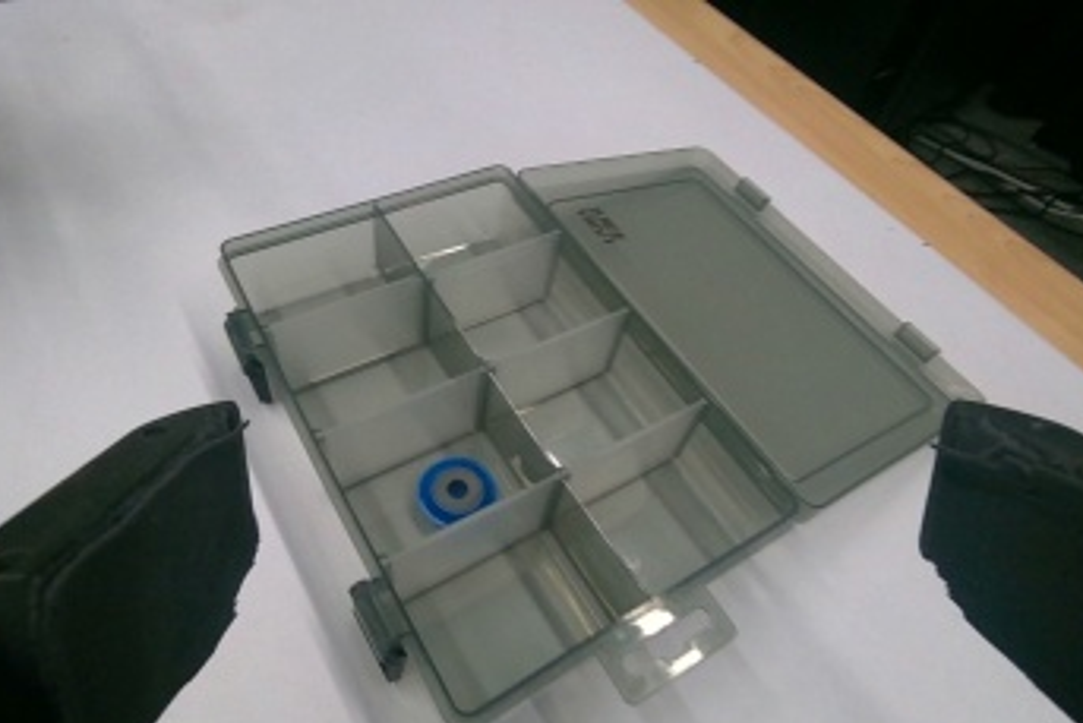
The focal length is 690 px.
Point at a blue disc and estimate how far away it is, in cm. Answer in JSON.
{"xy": [456, 484], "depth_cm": 25.4}
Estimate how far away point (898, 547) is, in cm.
27.1
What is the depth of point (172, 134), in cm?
36.0
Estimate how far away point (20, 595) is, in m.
0.05
